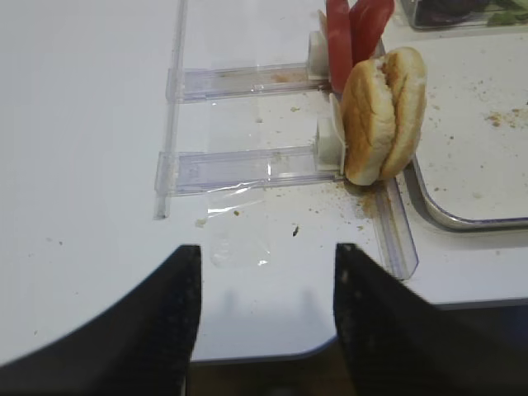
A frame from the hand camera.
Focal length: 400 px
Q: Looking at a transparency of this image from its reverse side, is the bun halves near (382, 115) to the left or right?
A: Left.
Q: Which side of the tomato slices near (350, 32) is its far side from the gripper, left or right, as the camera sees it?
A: Right.
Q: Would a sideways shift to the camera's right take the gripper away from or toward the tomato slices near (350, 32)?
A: Toward.
